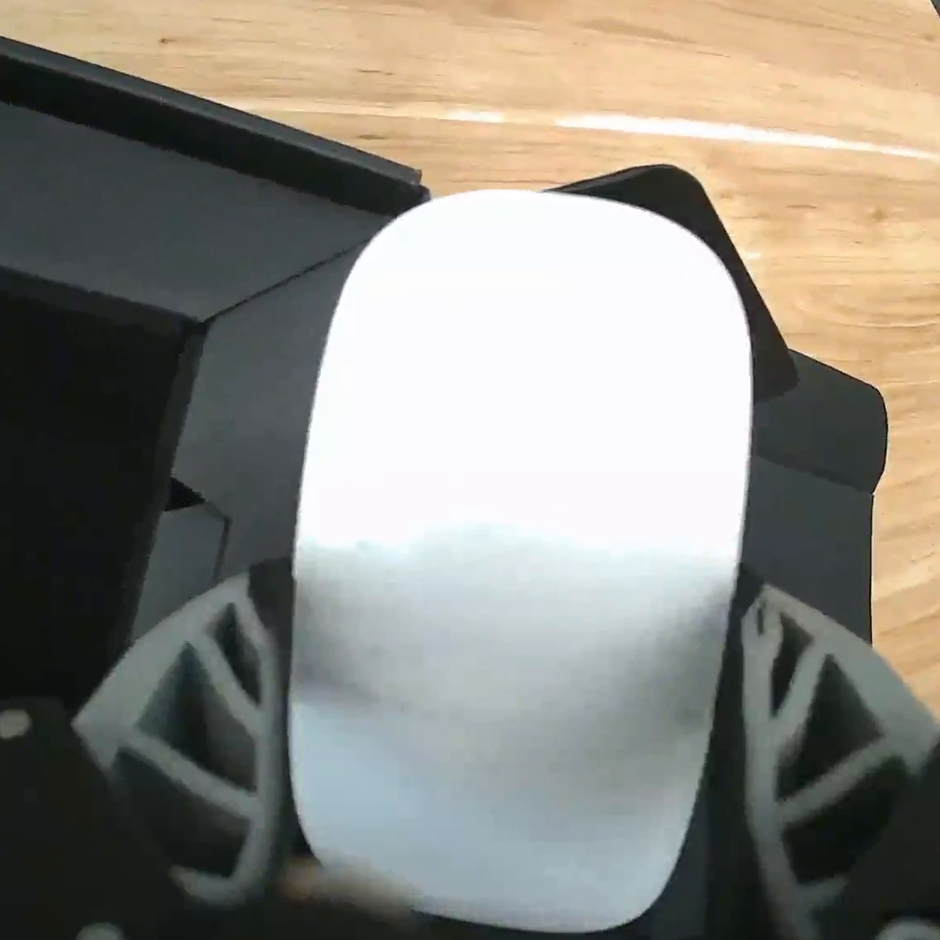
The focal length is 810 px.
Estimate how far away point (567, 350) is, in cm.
10.2
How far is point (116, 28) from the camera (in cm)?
35.3
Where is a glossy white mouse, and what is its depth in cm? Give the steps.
Position in the image: (517, 532)
Endpoints: (296, 523), (733, 590)
Size in the image = sqrt((733 - 296)**2 + (590 - 523)**2) = 442 px
Physical size ~ 5.6 cm
Distance from the camera = focal length * physical size / size in the image = 810 * 5.6 / 442 = 10.3 cm
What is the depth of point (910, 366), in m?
0.498
